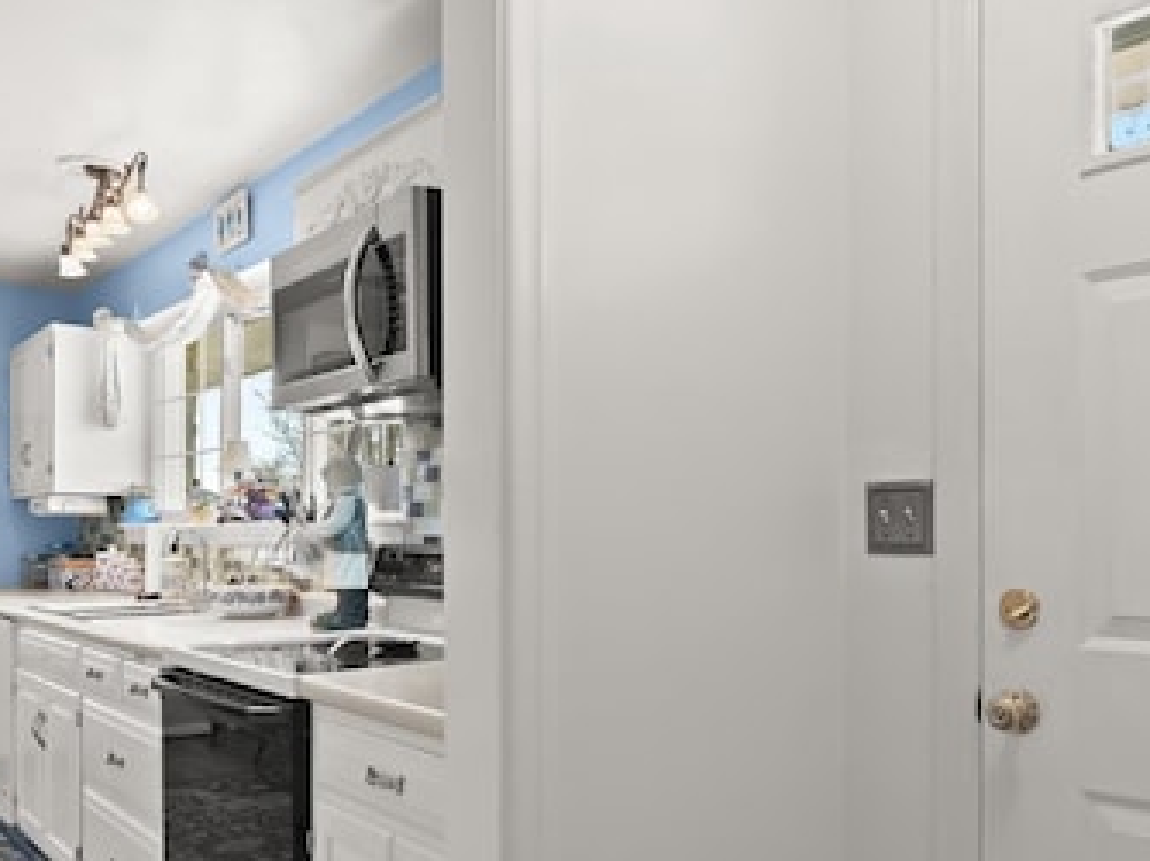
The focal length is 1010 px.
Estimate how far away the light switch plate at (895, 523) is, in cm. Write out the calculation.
Edge pixels: (899, 480), (899, 557)
Real size ≈ 12.5 cm
Size in pixels = 557 − 480 = 77 px
Distance = focal length × real size / size in pixels = 1010 × 12.5 / 77 = 164.0 cm
